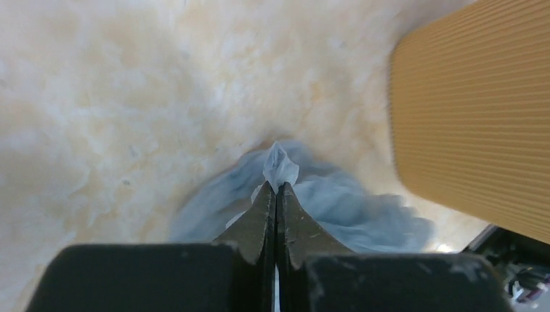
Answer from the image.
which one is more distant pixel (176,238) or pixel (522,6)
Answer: That would be pixel (176,238).
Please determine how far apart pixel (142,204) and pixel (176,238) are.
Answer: About 4.1 centimetres, straight-line.
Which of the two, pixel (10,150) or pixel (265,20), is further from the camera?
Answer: It's pixel (265,20).
